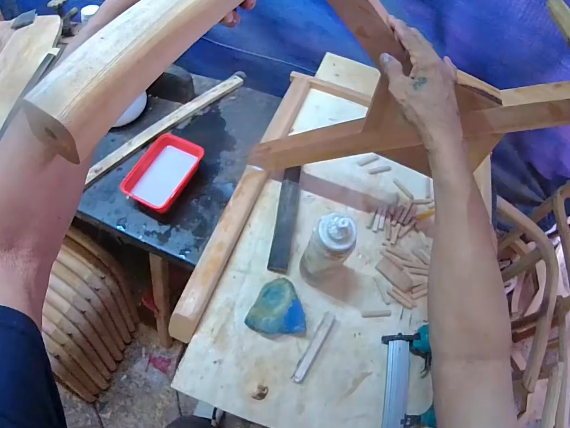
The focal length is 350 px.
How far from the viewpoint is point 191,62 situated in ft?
3.98

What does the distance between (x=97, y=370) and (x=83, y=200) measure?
2.419 feet

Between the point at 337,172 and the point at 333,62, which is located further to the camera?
the point at 333,62

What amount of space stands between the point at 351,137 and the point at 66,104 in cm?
47.2

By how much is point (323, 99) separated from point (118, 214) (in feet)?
1.87

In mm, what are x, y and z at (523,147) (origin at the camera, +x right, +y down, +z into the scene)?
(928, -260, 1106)

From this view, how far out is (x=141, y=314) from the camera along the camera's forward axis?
1368 millimetres

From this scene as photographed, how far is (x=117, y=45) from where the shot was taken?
0.560 feet

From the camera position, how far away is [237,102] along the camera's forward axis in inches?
33.99

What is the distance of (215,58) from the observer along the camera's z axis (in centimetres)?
118.5

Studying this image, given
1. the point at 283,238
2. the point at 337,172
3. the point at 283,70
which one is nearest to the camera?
the point at 283,238

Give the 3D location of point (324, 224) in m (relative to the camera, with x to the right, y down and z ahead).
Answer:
(0.057, 0.015, 0.504)

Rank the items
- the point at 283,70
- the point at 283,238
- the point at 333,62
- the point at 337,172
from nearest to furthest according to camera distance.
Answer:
the point at 283,238, the point at 337,172, the point at 333,62, the point at 283,70

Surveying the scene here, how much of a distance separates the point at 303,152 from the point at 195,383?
0.45m

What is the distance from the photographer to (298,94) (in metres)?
0.85

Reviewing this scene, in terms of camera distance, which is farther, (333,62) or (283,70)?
(283,70)

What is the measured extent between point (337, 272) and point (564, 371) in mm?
857

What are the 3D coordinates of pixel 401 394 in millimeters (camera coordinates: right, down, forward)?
(215, 315, 538)

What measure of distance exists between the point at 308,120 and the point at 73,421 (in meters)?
1.48

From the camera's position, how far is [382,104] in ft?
1.64

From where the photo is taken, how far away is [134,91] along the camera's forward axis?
194 mm

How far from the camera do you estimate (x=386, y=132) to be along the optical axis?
524 mm
